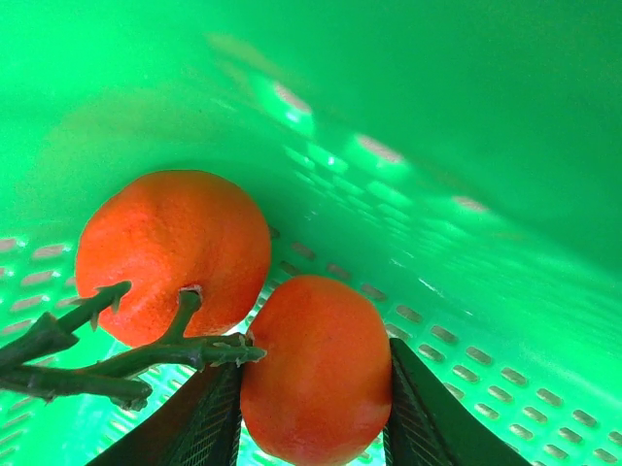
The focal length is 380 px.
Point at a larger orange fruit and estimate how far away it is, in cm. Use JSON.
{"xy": [174, 252], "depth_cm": 8.7}
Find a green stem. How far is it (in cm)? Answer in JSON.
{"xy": [129, 362], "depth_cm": 7.4}
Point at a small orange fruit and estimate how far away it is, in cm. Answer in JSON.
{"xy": [317, 369], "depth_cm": 7.9}
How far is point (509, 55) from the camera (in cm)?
9.3
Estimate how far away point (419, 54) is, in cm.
9.5
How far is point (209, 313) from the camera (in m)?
0.092
